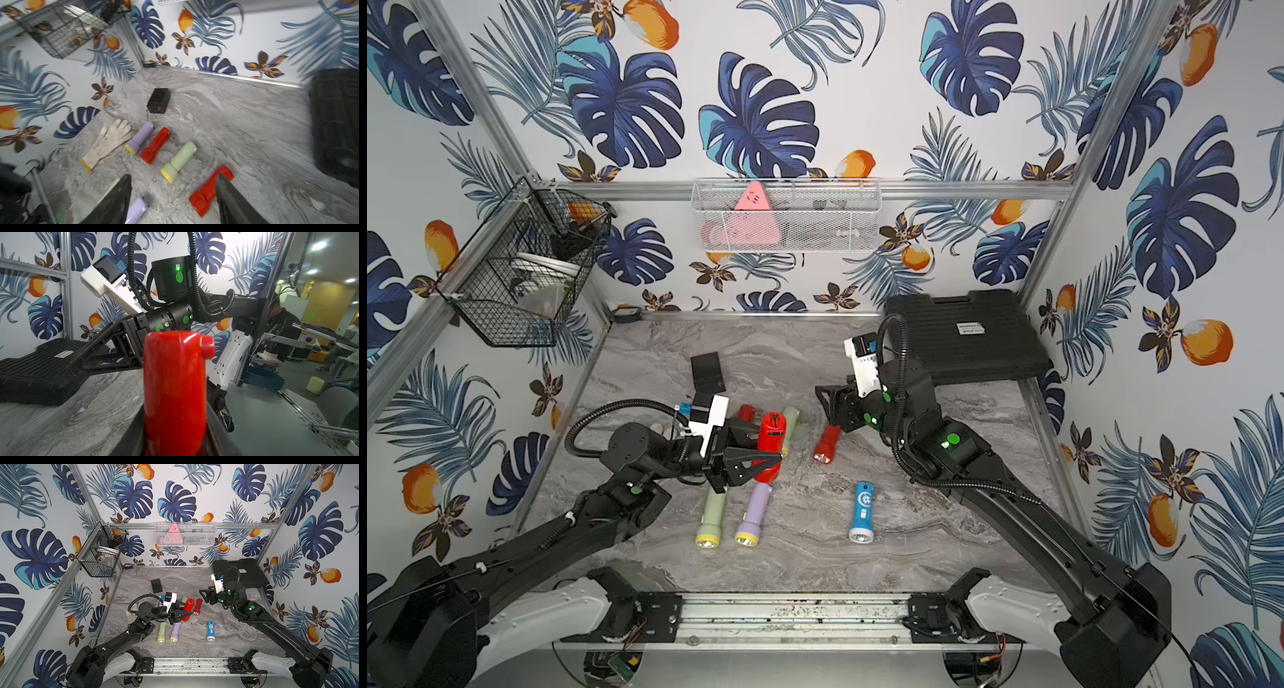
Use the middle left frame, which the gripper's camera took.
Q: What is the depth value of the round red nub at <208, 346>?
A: approx. 6.9 cm
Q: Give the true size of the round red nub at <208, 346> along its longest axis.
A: approx. 1.3 cm
